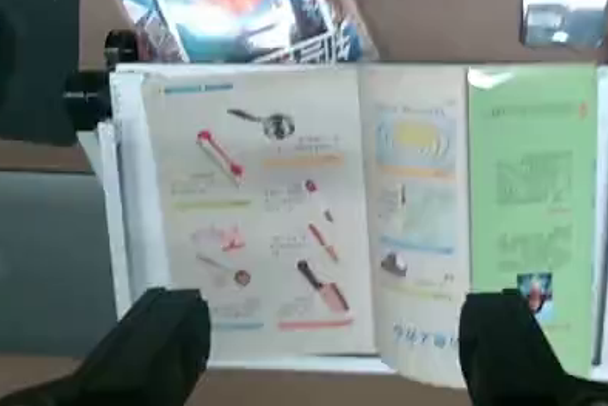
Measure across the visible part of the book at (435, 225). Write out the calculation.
Physical size: about 33.5 cm
Edges: (162, 225), (594, 225)
Size in the image = 594 - 162 = 432 px
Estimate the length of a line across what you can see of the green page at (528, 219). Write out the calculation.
Physical size: about 8.6 cm
Edges: (472, 219), (593, 219)
Size in the image = 593 - 472 = 121 px
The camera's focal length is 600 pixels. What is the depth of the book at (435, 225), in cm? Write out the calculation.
Depth = focal length * physical size / size in the image = 600 * 33.5 / 432 = 46.5 cm
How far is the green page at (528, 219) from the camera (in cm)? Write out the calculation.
Depth = focal length * physical size / size in the image = 600 * 8.6 / 121 = 42.6 cm
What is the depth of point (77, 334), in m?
0.642
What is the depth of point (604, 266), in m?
0.482
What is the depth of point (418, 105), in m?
0.422
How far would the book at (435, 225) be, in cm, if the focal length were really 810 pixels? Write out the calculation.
Depth = focal length * physical size / size in the image = 810 * 33.5 / 432 = 62.8 cm
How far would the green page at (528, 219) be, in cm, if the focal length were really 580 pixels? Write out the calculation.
Depth = focal length * physical size / size in the image = 580 * 8.6 / 121 = 41.2 cm
